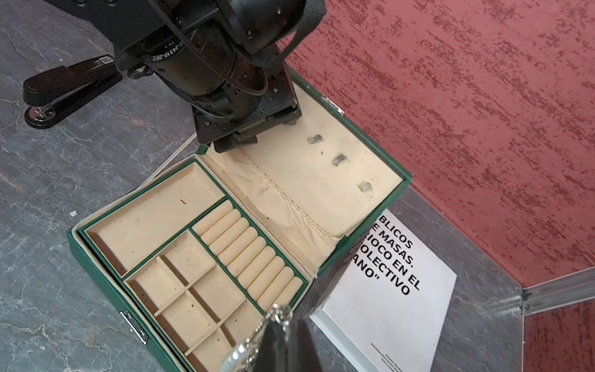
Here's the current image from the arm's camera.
How far back from pixel [97, 218] is pixel [552, 176] along the optical axis? No need to be exact.
24 centimetres
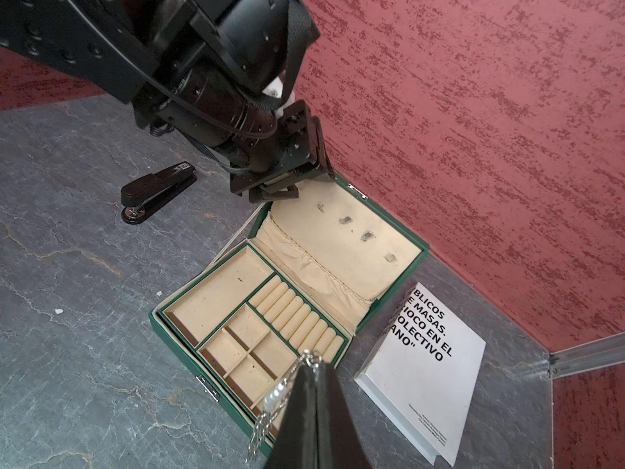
How far back from pixel [153, 219] is pixel [599, 355] along the optical axis? No need to be exact.
9 centimetres
